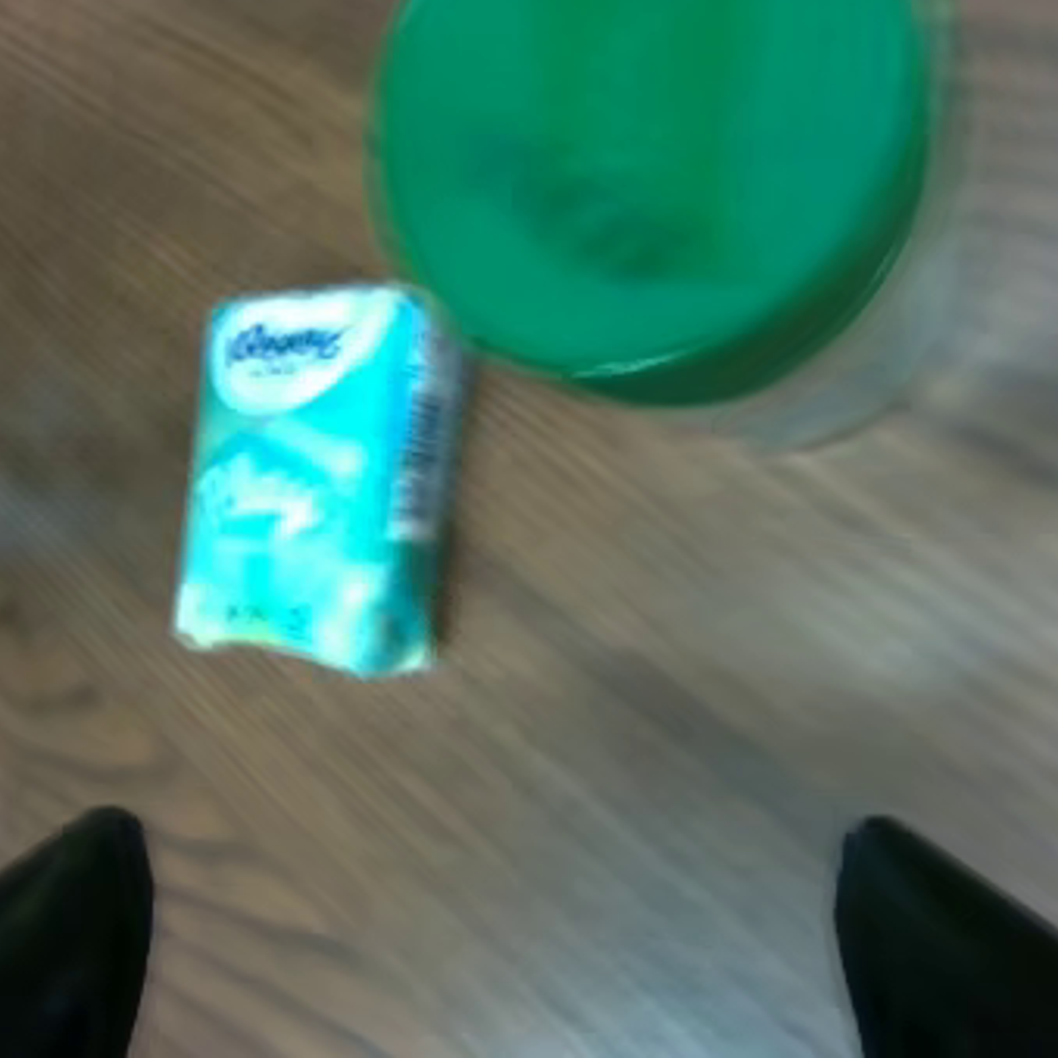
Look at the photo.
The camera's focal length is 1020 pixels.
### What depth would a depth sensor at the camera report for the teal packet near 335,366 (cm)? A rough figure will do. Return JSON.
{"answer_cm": 19}

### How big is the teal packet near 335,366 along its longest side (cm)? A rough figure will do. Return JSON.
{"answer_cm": 7}

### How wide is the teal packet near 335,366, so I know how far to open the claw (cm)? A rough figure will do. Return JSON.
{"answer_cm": 5}

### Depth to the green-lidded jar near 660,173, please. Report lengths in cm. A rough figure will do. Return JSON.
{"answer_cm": 11}

